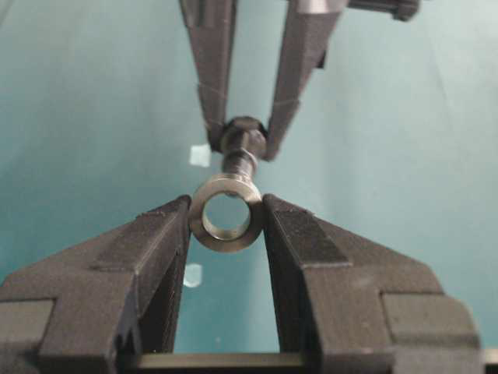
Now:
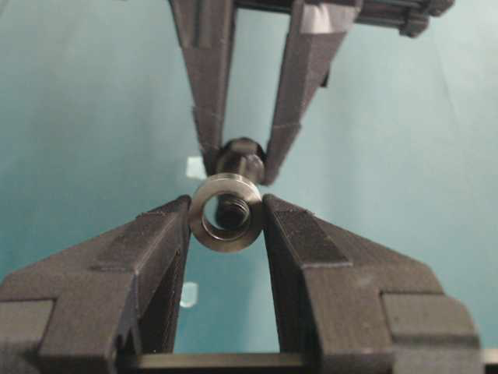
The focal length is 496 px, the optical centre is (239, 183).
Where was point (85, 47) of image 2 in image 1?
[91, 38]
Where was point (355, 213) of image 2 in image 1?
[353, 200]
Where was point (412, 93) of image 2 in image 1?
[408, 86]
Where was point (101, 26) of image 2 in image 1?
[106, 17]
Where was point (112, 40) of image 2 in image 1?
[117, 32]
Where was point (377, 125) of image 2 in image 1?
[374, 116]
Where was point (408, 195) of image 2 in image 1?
[404, 183]
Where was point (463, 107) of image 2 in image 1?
[457, 100]
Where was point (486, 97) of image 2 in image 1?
[480, 90]
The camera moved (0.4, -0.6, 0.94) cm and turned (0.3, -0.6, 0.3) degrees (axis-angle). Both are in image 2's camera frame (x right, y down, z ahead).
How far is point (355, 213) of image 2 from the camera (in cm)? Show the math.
In image 1: (353, 200)
Lens distortion: small
Corrected for the turn = (353, 200) rotated by (-0.3, 0.6, -0.3) degrees = (359, 202)
Disparity in y = 202 - 213 = -11 px
Pixels from centre = 202 - 183 = 19 px
Depth = (focal length * move down - pixels from centre * move ahead) / disparity = (496 * (-0.6) - 19 * 0.94) / (-11) = (-297.6 - 17.86) / (-11) = -315.46 / (-11) = 28.7 cm
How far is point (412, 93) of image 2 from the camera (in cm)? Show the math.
In image 1: (408, 86)
Lens distortion: small
Corrected for the turn = (408, 86) rotated by (-0.3, 0.6, -0.3) degrees = (413, 87)
Disparity in y = 87 - 93 = -6 px, too small to triangulate
Estimated depth ≈ 35.5 cm
